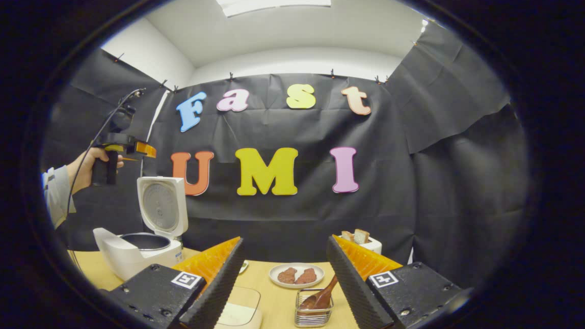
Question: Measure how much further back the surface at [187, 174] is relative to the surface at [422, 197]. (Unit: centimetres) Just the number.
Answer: 15.6

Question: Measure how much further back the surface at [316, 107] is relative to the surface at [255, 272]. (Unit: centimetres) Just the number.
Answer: 54.9

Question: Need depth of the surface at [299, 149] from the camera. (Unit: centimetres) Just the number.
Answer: 96.4

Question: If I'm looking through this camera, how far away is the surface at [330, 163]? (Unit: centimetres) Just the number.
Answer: 96.0

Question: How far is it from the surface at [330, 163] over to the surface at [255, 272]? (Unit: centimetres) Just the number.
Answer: 77.0

